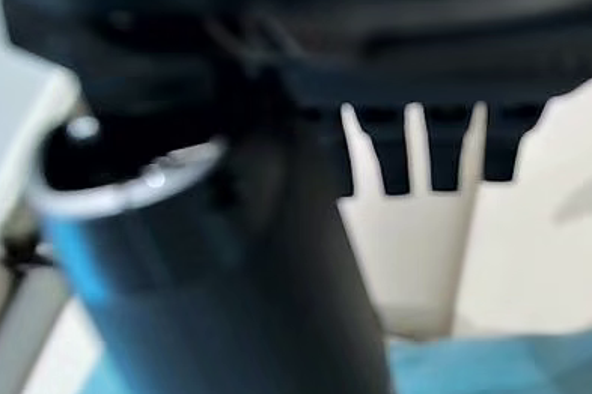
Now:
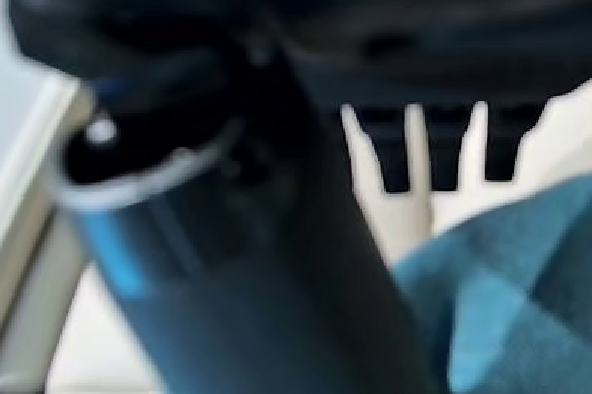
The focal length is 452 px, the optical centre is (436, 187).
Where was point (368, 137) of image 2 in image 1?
on the gripper
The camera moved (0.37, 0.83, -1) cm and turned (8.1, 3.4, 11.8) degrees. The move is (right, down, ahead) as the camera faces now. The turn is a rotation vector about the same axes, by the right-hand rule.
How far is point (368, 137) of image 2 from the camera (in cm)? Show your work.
Match in image 1: it moves with the camera, so can't triangulate
Estimated depth: about 11.7 cm
